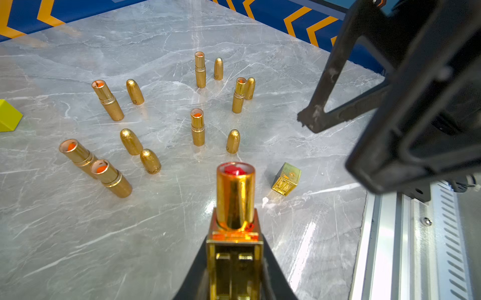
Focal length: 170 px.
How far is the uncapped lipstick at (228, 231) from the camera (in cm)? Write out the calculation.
Physical size ~ 2.2 cm
Endpoints: (209, 231), (260, 231)
Apparent size = 260 - 209 = 51 px
Distance from the camera = focal length * physical size / apparent size = 170 * 2.2 / 51 = 7.3 cm
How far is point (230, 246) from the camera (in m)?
0.068
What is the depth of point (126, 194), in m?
0.206
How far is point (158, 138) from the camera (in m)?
0.260
